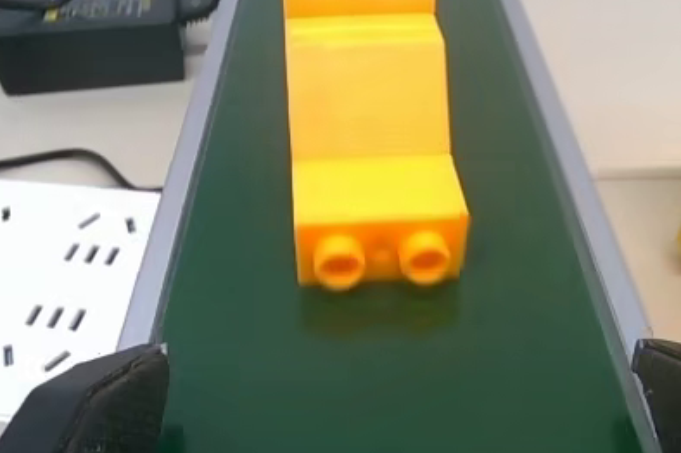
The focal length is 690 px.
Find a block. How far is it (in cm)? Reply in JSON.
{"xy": [377, 220], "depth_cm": 12.0}
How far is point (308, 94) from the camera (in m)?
0.125
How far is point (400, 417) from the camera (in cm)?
11.0
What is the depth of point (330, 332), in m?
0.126
